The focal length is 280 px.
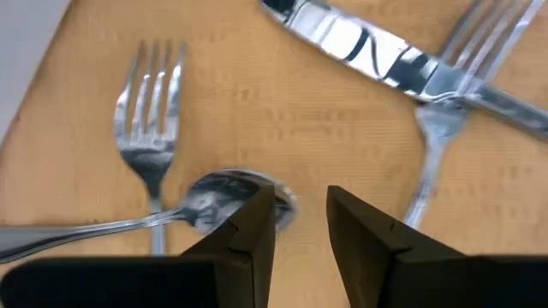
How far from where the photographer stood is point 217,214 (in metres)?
0.143

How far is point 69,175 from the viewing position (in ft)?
0.491

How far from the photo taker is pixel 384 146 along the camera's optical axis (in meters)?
0.139

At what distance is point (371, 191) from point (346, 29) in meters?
0.080

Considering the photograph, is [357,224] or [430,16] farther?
[430,16]

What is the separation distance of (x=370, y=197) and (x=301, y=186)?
0.035m

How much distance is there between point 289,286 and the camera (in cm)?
15.0

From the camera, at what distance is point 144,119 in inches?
5.12

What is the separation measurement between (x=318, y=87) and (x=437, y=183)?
0.251ft

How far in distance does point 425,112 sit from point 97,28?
17.0cm

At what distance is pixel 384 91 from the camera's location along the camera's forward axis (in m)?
0.136

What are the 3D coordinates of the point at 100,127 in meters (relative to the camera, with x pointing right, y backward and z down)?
(-0.091, -0.146, -0.013)

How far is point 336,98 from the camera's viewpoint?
0.452 ft

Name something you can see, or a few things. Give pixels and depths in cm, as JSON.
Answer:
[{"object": "fork", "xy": [153, 128], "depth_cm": 13.0}, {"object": "spoon", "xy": [217, 204], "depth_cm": 14.2}]

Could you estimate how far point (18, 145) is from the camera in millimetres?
150

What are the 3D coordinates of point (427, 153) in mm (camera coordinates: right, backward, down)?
(77, -138, 0)

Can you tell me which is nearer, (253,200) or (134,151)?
(253,200)
